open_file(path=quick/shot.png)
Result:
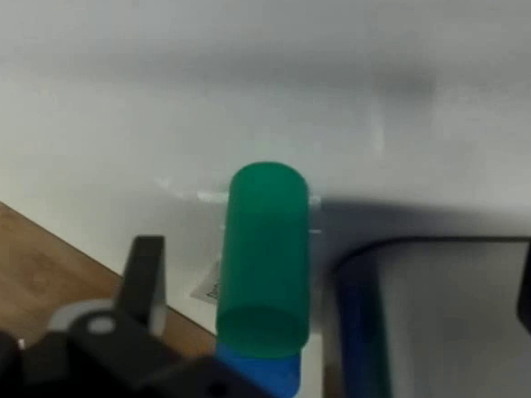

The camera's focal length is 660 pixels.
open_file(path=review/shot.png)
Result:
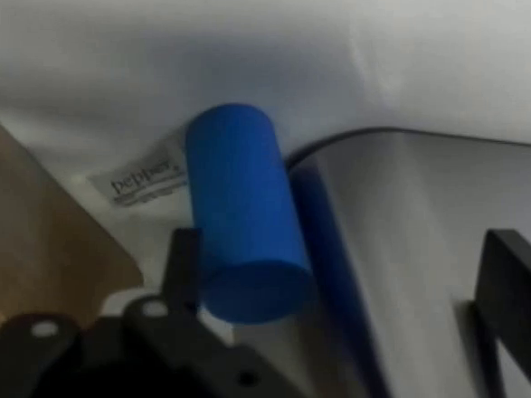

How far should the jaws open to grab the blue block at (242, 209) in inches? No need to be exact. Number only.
1
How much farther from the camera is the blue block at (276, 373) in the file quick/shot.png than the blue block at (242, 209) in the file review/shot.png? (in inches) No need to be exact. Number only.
2
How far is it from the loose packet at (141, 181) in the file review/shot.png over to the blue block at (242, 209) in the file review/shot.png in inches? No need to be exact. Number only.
2
